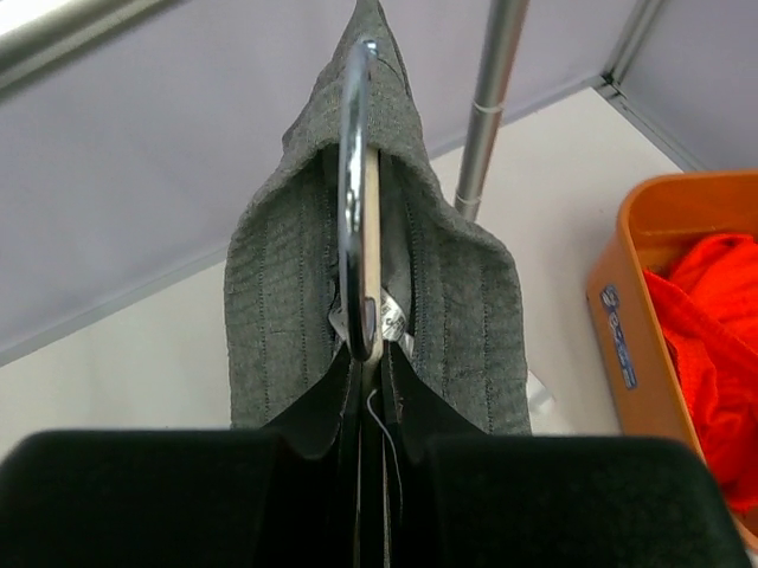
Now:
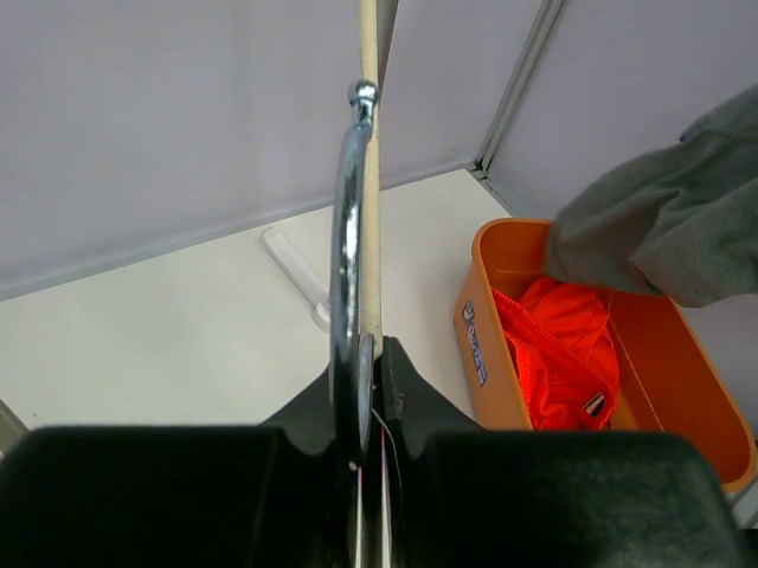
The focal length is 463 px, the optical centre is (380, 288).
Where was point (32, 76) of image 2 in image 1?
[97, 94]
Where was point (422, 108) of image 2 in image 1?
[539, 23]
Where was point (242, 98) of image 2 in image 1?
[322, 63]
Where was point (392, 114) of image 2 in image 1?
hidden
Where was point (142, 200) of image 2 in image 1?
[232, 192]
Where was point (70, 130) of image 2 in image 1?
[147, 140]
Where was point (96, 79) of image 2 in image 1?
[161, 80]
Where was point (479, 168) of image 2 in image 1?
[608, 82]
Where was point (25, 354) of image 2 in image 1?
[150, 362]
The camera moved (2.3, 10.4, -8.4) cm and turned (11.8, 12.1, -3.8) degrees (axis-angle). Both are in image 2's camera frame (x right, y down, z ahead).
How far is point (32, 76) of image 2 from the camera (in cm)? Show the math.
In image 1: (97, 94)
Lens distortion: small
Corrected for the turn = (97, 94) rotated by (-11.8, -12.1, 3.8) degrees = (-18, 154)
Parallax in y = 154 - 76 = 78 px
Pixels from centre = 154 - 288 = -134 px
Depth = (focal length * move down - pixels from centre * move ahead) / parallax = (463 * 10.4 - (-134) * (-8.4)) / 78 = (4815.2 - 1125.6) / 78 = 3689.6 / 78 = 47.3 cm
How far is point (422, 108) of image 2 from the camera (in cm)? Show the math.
In image 1: (539, 23)
Lens distortion: small
Corrected for the turn = (539, 23) rotated by (-11.8, -12.1, 3.8) degrees = (439, 153)
Parallax in y = 153 - 108 = 45 px
Pixels from centre = 153 - 288 = -135 px
Depth = (focal length * move down - pixels from centre * move ahead) / parallax = (463 * 10.4 - (-135) * (-8.4)) / 45 = (4815.2 - 1134) / 45 = 3681.2 / 45 = 81.8 cm
